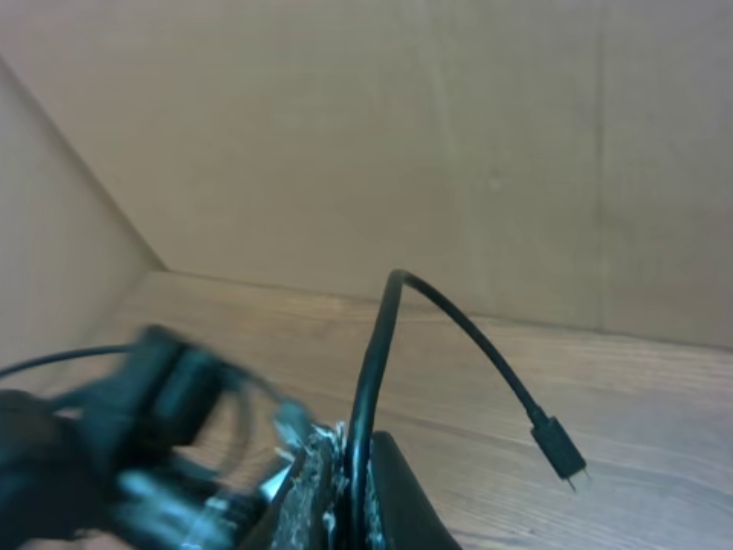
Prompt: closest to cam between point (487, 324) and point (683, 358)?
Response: point (683, 358)

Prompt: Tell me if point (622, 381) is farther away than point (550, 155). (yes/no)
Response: Yes.

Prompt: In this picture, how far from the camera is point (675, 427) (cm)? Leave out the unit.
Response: 49.6

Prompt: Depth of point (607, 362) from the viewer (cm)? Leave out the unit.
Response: 56.6

